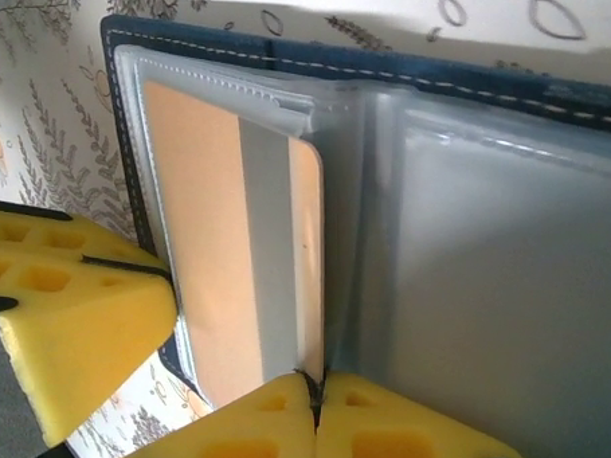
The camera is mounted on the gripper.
(1) Nearer to camera: the spot at pixel (75, 47), or the spot at pixel (513, 387)?
Solution: The spot at pixel (513, 387)
(2) From where this photo was taken, how far away is the spot at pixel (395, 443)?
Solution: Approx. 2.9 in
(3) What's the z-distance of the spot at pixel (459, 191) from the camera?
Solution: Approx. 2.7 in
(4) Work out which of the spot at pixel (572, 392) and the spot at pixel (143, 254) is closer to the camera.
Solution: The spot at pixel (572, 392)
(5) how far away is the spot at pixel (386, 285) from the camera in this shot
Solution: Approx. 3.3 in
